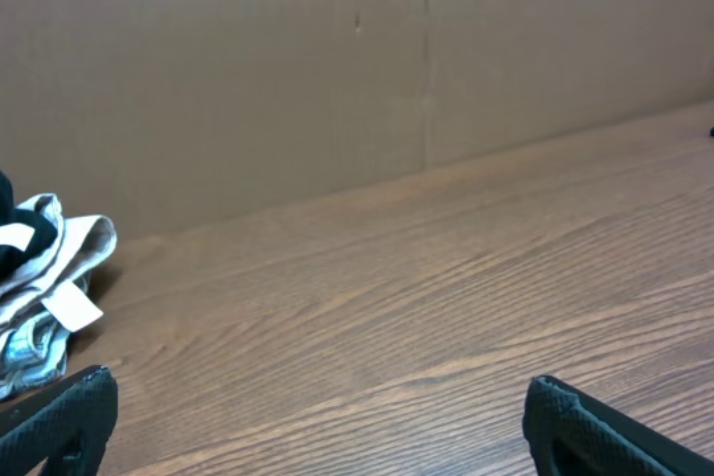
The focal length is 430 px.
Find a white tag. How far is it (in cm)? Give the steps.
Location: (68, 304)
Opposite edges: (53, 288), (87, 324)
Apparent span = √((87 - 53)² + (324 - 288)²) = 50 px
Physical span ≈ 4.7 cm
Depth = focal length · physical span / apparent span = 430 · 4.7 / 50 = 40.4 cm
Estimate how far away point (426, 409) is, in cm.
29.4
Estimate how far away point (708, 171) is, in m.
0.549
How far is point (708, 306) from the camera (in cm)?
34.3
